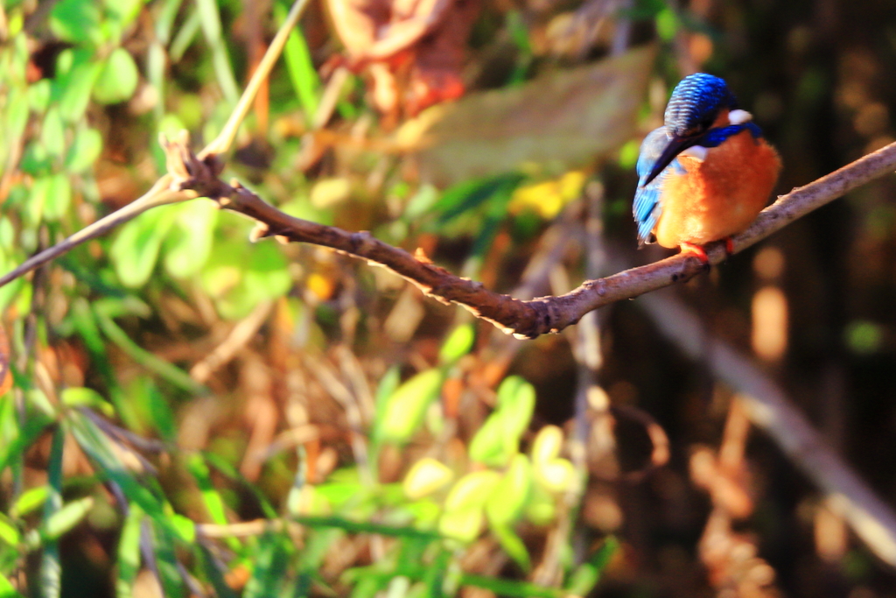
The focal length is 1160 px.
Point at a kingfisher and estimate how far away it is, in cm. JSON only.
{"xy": [703, 170], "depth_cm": 65.5}
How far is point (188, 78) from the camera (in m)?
0.960
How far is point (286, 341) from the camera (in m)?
0.920
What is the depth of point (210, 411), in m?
0.968
